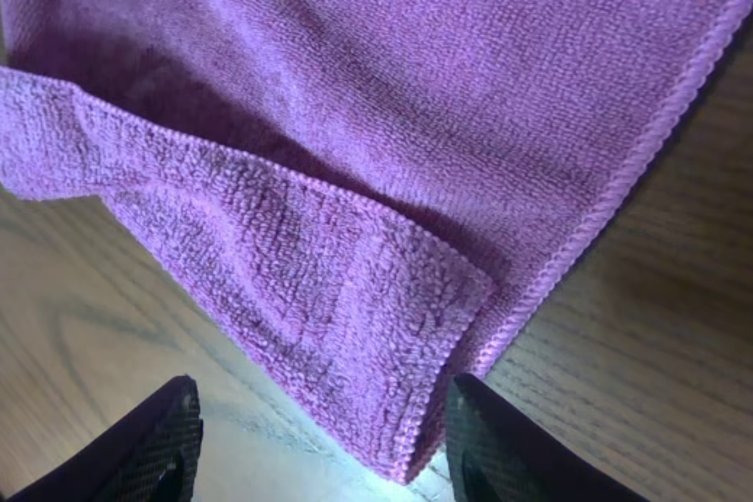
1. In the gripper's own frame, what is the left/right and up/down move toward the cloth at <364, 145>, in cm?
Right by 1.4 cm and up by 3.9 cm.
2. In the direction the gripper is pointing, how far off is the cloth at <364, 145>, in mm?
Approx. 63 mm.
